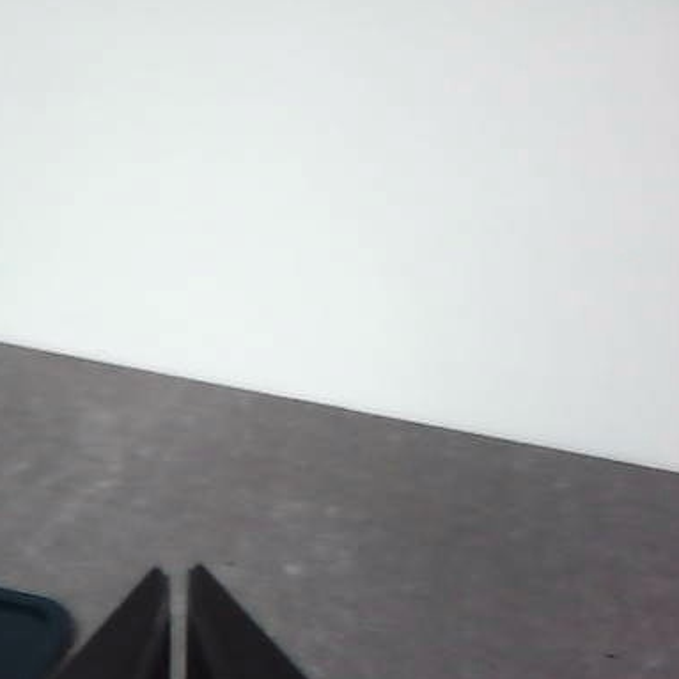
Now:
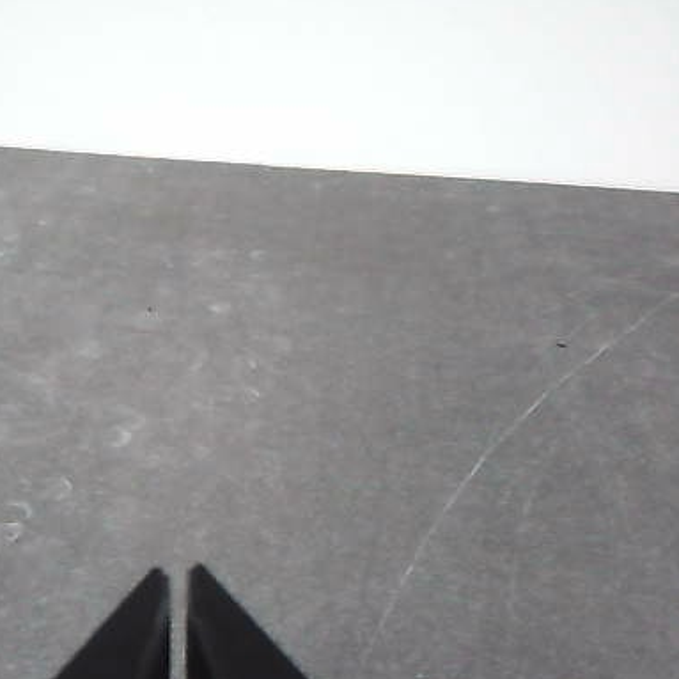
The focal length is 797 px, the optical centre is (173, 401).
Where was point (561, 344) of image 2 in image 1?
[610, 655]
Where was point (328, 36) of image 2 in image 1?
[415, 311]
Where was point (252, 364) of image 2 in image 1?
[318, 639]
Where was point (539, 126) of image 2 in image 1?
[610, 409]
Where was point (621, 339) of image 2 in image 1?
[670, 656]
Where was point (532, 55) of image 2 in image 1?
[605, 349]
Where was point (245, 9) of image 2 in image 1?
[342, 282]
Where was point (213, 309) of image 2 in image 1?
[288, 570]
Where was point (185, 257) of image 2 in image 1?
[266, 508]
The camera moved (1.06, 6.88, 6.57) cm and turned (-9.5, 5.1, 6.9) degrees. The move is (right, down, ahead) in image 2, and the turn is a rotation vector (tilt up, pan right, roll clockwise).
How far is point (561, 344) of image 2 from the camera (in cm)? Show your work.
In image 1: (610, 655)
Lens distortion: small
Corrected for the turn = (610, 655) rotated by (9.5, -5.1, -6.9) degrees = (527, 463)
Parallax in y = 463 - 344 = 119 px
Pixels from centre = 463 - 401 = 62 px
Depth = (focal length × move down - pixels from centre × move ahead) / parallax = (797 × 6.88 - 62 × 6.57) / 119 = (5483.36 - 407.34) / 119 = 5076.02 / 119 = 42.7 cm
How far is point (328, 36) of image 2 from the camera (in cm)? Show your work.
In image 1: (415, 311)
Lens distortion: small
Corrected for the turn = (415, 311) rotated by (9.5, -5.1, -6.9) degrees = (326, 152)
Parallax in y = 152 - 36 = 116 px
Pixels from centre = 152 - 401 = -249 px
Depth = (focal length × move down - pixels from centre × move ahead) / parallax = (797 × 6.88 - (-249) × 6.57) / 116 = (5483.36 - (-1635.93)) / 116 = 7119.29 / 116 = 61.4 cm
